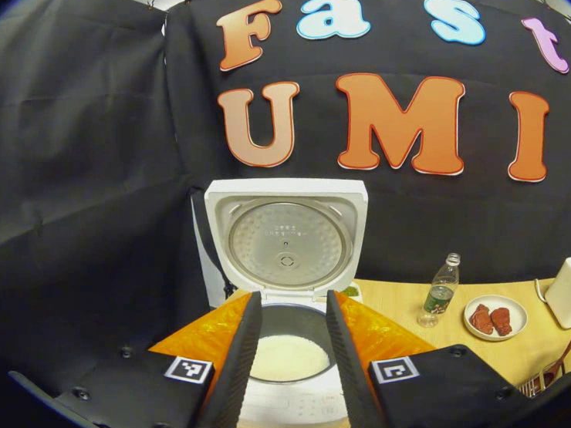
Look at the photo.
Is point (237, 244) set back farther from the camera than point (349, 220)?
yep

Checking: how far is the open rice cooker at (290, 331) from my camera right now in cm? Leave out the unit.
47.7

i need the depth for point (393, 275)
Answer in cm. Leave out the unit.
73.6

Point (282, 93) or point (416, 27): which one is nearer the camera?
point (416, 27)

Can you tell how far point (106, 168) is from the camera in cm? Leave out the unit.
65.2

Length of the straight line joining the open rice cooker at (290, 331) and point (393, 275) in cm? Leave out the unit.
43.4

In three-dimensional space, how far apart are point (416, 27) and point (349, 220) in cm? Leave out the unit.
67.9

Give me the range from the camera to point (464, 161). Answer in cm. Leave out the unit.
52.2

